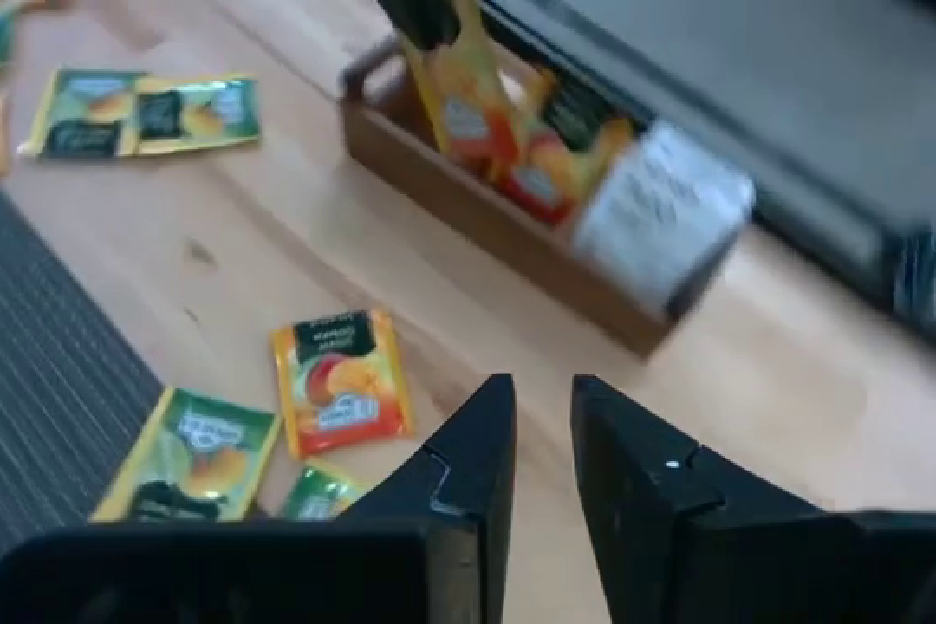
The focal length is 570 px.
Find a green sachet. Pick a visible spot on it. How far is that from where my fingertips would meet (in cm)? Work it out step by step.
Where the fingertips would meet: pixel (553, 402), depth ≈ 10.9 cm
Green sachet: pixel (188, 475), depth ≈ 27.7 cm
Forward = object depth − fingertip depth = 27.7 − 10.9 = 16.8 cm
Right of the fingertips ≈ -16.4 cm
Down from the fingertips ≈ 6.5 cm
Distance = √(forward² + right² + down²) = √(16.8² + (-16.4)² + 6.5²) = 24.4 cm
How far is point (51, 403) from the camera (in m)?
0.287
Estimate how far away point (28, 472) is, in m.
0.272
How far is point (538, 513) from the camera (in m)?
0.296
